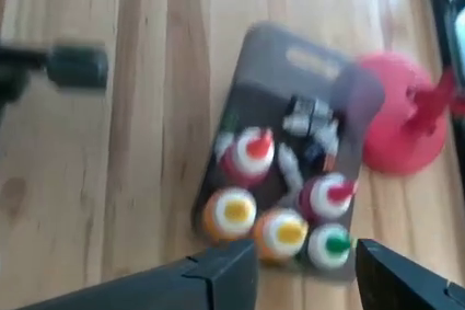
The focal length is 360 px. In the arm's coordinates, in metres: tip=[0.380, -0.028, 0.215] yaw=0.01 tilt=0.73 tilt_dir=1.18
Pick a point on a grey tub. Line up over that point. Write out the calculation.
Grey tub: at (288, 77)
Going straight down, the gripper lands at: (204, 285)
Error right in the picture ~ 0.064 m
Error up in the picture ~ 0.201 m
Picture right, in the arm's axes = (cos(yaw), sin(yaw)) = (cos(0.01), sin(0.01)) = (1.000, 0.010)
Picture up, in the arm's axes = (-sin(yaw), cos(yaw)) = (-0.010, 1.000)
Move = error right * picture right + error up * picture up = 0.064 * (1.000, 0.010) + 0.201 * (-0.010, 1.000) = (0.062, 0.202) m
Goal = tip + move = (0.380, -0.028) + (0.062, 0.202) = (0.442, 0.174) m
Distance to move = sqrt(0.062**2 + 0.202**2) = 0.211 m
Lined up before moving (within 0.02 m)? 0.211 >= 0.02, so no
